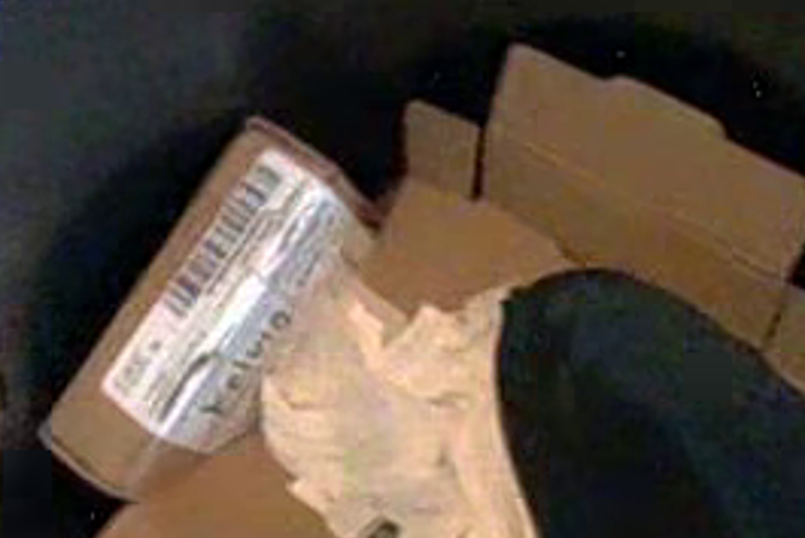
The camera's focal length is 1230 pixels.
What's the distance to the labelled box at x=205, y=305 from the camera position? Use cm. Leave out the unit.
38.1

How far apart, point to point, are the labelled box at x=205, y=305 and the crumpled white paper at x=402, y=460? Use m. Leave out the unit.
0.077

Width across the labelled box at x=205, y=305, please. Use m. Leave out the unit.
0.046

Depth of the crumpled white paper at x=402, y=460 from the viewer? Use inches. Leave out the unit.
14.9

